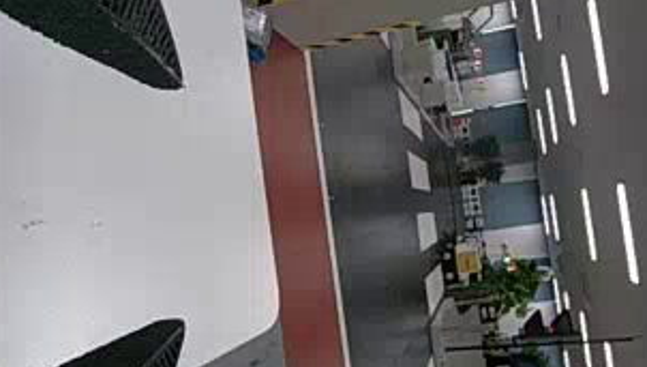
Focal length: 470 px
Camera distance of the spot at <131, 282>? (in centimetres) Around 37.9cm
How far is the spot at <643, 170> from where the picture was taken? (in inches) Around 186.6in
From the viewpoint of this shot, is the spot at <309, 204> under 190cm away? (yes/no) No
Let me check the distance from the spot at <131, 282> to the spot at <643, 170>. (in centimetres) Around 567.7cm
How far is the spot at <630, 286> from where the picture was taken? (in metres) Around 5.762m
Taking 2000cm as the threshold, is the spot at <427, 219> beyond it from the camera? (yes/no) No
